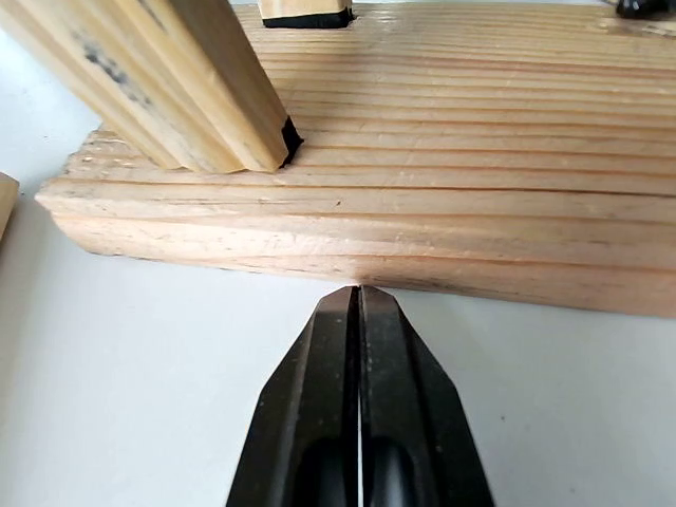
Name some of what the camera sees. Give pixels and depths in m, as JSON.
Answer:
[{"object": "seat board", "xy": [445, 211], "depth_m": 0.084}]

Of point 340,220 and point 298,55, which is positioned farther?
point 298,55

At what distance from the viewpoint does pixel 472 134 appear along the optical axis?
99 millimetres

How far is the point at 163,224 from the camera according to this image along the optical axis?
0.104 metres

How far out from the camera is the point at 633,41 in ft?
0.420

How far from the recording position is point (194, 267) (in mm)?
120

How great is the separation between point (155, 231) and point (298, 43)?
110 mm

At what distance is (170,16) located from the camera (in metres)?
0.067

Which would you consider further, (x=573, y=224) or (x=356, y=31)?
(x=356, y=31)

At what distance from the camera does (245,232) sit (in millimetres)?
101

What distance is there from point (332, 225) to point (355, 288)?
0.019m

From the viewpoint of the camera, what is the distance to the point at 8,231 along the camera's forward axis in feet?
0.455

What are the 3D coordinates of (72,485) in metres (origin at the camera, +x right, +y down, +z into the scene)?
(-0.076, 0.058, 0.086)

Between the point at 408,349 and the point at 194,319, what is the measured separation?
0.077 metres

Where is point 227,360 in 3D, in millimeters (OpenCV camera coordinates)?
(-38, 27, 100)

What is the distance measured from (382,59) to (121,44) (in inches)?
3.57

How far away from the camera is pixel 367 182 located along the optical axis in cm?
9.2

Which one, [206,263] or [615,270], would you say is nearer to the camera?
[615,270]
